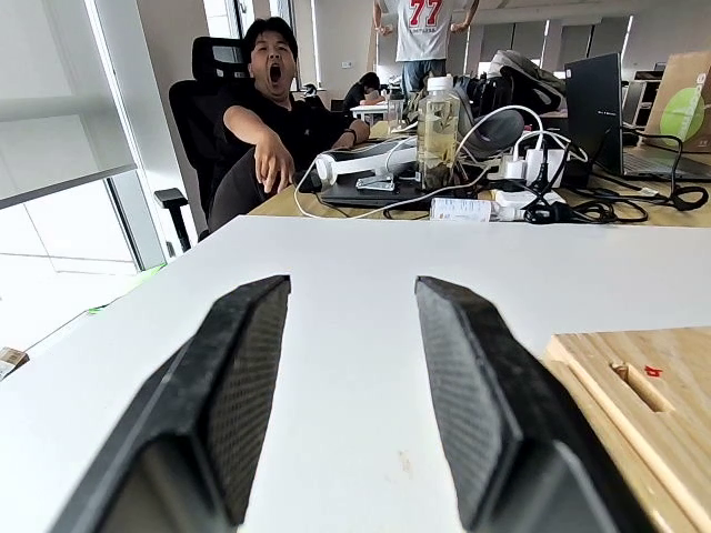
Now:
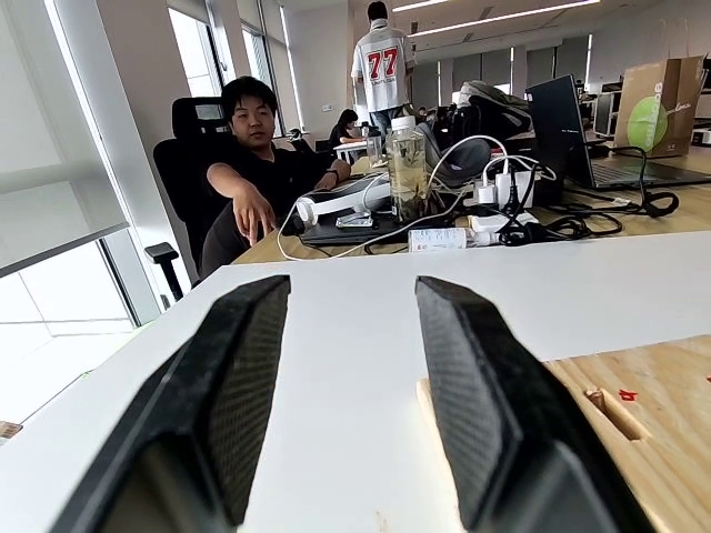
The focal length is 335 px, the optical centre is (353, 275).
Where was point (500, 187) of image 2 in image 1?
[530, 163]
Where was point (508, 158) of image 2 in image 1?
[543, 133]
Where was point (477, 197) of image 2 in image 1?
[503, 171]
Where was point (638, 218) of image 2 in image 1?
[664, 209]
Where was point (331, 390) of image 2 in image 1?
[353, 342]
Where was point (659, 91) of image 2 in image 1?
[701, 82]
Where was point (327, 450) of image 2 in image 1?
[350, 395]
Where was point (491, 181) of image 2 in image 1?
[521, 156]
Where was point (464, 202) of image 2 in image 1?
[489, 176]
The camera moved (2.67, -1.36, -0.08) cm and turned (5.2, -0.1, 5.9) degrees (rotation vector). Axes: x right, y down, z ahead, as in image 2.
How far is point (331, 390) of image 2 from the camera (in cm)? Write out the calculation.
In image 1: (353, 342)
Lens distortion: small
Corrected for the turn = (353, 342) rotated by (-5.2, 0.1, -5.9) degrees = (362, 374)
Parallax in x = 362 − 331 = 31 px
Pixels from centre = 362 − 353 = 9 px
Depth = (focal length × move right − pixels from centre × move ahead) ÷ parallax = (335 × 2.67 − 9 × (-0.08)) ÷ 31 = (894.45 − (-0.72)) ÷ 31 = 895.17 ÷ 31 = 28.9 cm
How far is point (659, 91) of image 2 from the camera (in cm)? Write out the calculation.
In image 1: (701, 82)
Lens distortion: too large to triangulate
Depth by eye ≈ 96.4 cm
